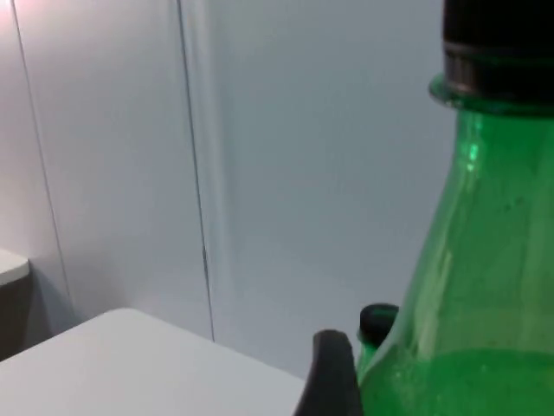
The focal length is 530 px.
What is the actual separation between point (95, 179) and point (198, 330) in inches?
11.32

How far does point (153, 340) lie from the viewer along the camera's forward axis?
787 mm

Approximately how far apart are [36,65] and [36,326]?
589 mm

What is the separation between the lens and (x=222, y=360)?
0.72 m

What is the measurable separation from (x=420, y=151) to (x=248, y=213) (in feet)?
0.77

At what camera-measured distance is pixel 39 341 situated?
3.849 ft

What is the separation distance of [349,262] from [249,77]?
0.743 ft

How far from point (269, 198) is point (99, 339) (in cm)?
38.3

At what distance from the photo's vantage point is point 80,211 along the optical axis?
88.9cm

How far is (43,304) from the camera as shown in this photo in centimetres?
110.5

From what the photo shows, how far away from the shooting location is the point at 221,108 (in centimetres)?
61.4

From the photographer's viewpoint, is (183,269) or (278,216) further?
(183,269)

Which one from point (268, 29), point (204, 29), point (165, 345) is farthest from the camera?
point (165, 345)

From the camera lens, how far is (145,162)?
734 millimetres

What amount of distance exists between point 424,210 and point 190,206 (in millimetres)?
329

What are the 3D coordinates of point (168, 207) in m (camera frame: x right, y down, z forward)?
(-0.149, -0.022, 0.731)

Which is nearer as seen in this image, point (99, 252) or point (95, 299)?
point (99, 252)

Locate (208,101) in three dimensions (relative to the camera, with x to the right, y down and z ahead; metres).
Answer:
(-0.080, -0.144, 0.625)

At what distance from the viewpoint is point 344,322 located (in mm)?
583

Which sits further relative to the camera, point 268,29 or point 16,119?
point 16,119

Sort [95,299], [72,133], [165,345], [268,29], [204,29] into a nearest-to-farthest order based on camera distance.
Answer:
[268,29] → [204,29] → [165,345] → [72,133] → [95,299]

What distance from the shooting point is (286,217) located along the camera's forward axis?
0.59 metres

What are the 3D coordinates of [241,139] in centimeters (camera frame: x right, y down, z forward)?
(-3.9, -9.6, 60.6)
